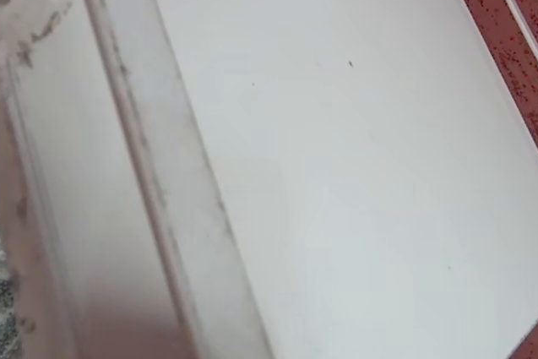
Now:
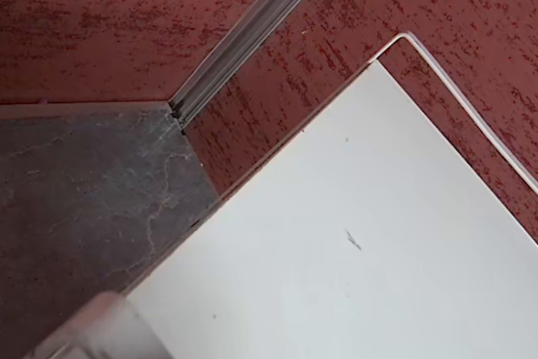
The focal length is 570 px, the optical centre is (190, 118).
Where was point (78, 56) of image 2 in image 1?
out of view
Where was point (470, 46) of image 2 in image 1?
out of view
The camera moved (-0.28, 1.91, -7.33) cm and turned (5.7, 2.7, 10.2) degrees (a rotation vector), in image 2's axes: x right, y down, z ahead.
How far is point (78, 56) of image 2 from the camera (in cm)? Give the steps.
Same point in image 1: out of view, so can't triangulate
Depth by eye ≈ 64.9 cm
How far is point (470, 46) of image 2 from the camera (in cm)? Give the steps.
Same point in image 1: out of view, so can't triangulate
Depth by eye ≈ 61.3 cm
